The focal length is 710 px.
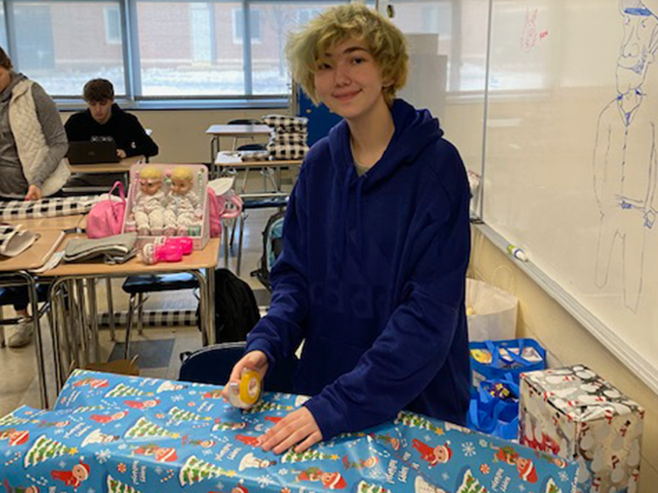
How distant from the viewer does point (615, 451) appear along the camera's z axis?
1657 mm

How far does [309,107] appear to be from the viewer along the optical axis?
18.3ft

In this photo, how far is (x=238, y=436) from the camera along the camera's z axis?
3.46ft

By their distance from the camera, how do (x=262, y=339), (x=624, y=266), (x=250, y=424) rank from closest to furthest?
(x=250, y=424) → (x=262, y=339) → (x=624, y=266)

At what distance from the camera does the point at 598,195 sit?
1.87 meters

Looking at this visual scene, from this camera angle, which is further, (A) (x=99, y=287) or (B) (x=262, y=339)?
(A) (x=99, y=287)

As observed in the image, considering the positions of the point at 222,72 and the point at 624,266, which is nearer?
the point at 624,266

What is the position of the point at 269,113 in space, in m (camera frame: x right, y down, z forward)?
(-0.69, -1.52, 8.17)

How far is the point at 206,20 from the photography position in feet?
27.2

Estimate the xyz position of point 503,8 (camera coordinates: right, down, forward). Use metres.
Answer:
(0.64, -0.87, 2.63)

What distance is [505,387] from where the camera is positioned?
224 cm

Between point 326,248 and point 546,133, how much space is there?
117 centimetres

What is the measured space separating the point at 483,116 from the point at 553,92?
2.29 feet

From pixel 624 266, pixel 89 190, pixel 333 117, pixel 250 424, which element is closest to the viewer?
pixel 250 424

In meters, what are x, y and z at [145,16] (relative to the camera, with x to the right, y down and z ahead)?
(-2.11, -2.65, 8.21)

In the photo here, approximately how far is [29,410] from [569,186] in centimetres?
155

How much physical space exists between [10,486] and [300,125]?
13.3ft

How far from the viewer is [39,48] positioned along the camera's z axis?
26.7ft

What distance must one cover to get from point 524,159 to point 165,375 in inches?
73.7

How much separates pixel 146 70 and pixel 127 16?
62 centimetres

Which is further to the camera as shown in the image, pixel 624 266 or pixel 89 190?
pixel 89 190

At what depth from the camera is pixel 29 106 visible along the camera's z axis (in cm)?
325

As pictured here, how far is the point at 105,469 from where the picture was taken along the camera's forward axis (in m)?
0.98
